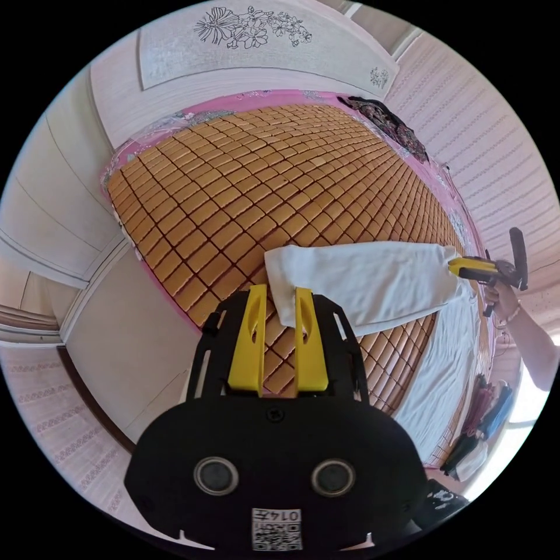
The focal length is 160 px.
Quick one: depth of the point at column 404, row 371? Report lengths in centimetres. 21.6 cm
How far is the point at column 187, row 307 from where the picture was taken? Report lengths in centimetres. 16.7 cm
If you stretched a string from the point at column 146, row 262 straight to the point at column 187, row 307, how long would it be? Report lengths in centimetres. 8.5 cm
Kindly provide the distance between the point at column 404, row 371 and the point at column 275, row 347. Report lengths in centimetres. 24.0 cm
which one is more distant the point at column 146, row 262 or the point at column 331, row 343 the point at column 146, row 262
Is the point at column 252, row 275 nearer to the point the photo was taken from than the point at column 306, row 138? yep
